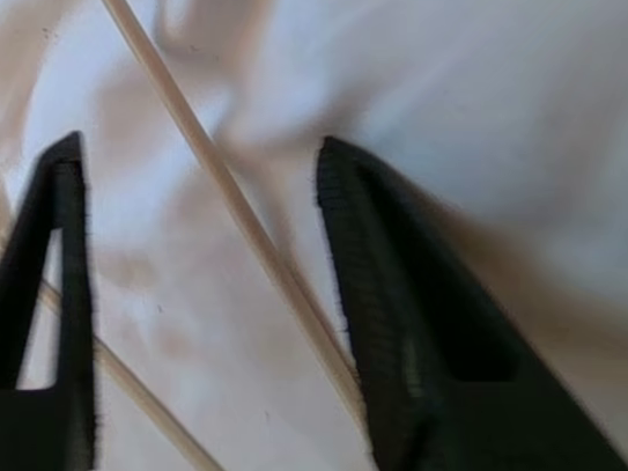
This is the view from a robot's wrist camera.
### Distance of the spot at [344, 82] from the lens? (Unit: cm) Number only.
11.4

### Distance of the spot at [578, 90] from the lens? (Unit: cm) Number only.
9.4

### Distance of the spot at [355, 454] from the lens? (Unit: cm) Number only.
14.7

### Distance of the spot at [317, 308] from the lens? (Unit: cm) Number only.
14.0

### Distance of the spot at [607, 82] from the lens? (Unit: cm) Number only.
9.2

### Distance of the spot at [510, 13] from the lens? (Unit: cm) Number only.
9.5

